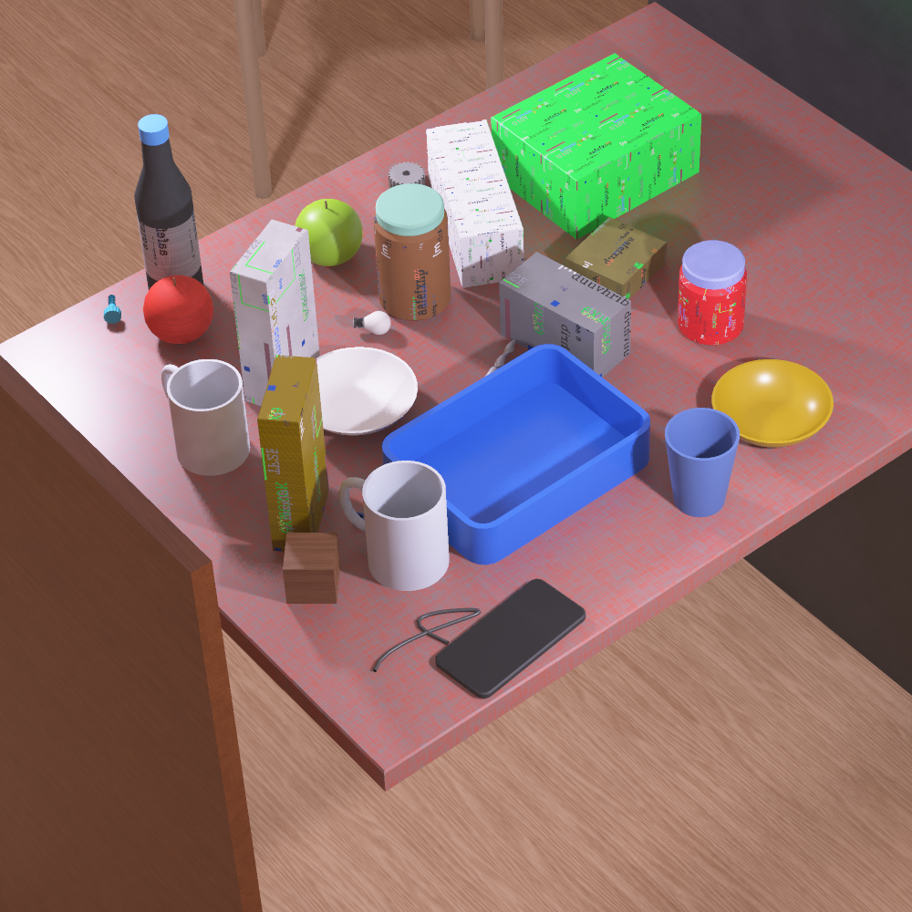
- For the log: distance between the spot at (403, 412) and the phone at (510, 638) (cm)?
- around 31 centimeters
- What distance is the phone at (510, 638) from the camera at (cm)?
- around 251 centimeters
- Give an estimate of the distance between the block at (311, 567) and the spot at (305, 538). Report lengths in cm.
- around 4 centimeters
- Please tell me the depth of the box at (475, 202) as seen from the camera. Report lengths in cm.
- around 286 centimeters
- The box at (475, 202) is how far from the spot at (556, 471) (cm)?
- around 36 centimeters
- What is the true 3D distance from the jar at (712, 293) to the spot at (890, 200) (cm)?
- around 33 centimeters
